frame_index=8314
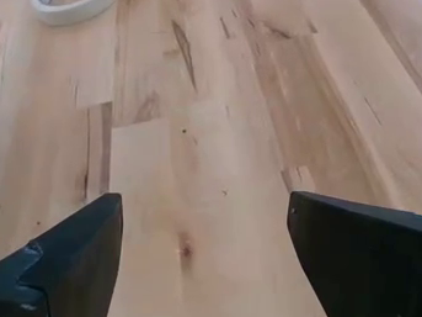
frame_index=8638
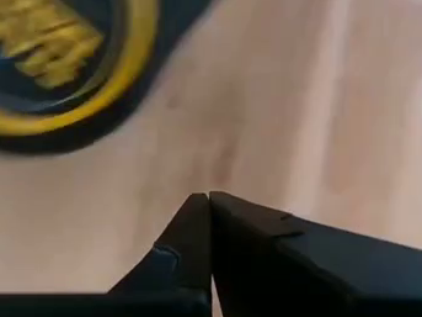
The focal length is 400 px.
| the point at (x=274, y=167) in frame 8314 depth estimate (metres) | 0.268 |
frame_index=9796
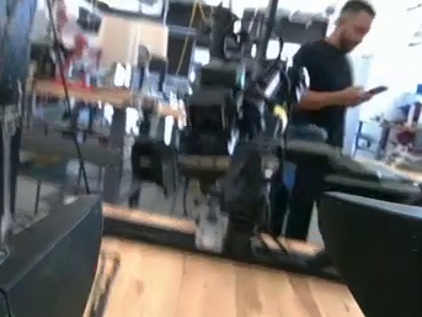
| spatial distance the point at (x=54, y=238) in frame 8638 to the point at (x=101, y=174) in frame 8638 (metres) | 0.030 |
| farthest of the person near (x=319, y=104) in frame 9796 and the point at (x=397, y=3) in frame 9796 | point at (x=397, y=3) in frame 9796 |
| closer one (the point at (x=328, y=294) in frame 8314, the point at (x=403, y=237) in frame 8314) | point at (x=403, y=237) in frame 8314 |
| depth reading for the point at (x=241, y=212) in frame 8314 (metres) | 0.252 |
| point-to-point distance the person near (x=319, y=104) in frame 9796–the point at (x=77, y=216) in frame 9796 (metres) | 2.013 |
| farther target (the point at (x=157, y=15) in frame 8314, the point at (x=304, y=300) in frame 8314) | point at (x=157, y=15) in frame 8314 |
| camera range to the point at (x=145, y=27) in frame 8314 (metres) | 0.383 |
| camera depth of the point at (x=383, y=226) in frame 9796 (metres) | 0.085 |
